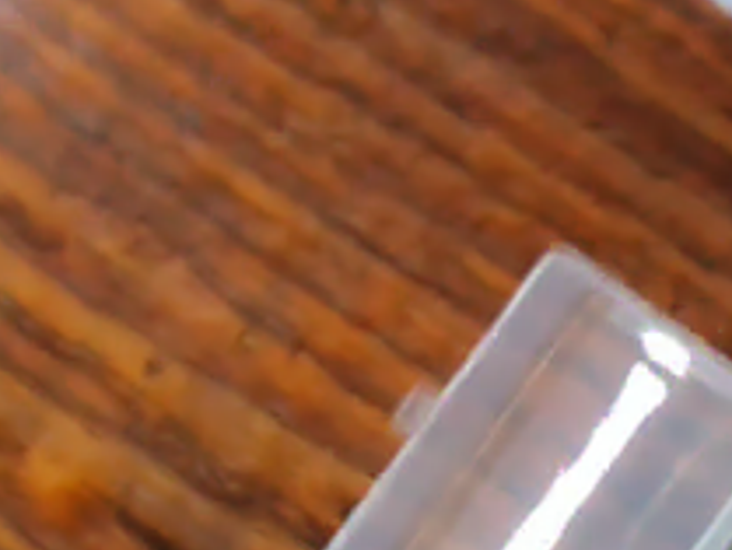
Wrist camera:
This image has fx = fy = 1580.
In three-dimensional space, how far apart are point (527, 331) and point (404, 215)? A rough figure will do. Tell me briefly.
The straight-line distance between point (527, 331) and point (404, 215) is 10cm.
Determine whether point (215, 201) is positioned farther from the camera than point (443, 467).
yep
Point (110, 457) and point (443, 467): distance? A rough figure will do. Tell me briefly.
The segment joining point (110, 457) and point (443, 467) has a length of 14cm.
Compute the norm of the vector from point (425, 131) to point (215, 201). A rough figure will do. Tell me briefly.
The distance of point (425, 131) from point (215, 201) is about 8cm.
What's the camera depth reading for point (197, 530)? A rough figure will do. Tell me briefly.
Point (197, 530) lies at roughly 55cm from the camera.
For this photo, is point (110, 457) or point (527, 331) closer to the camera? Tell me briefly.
Looking at point (110, 457) and point (527, 331), what sits nearer the lens is point (527, 331).
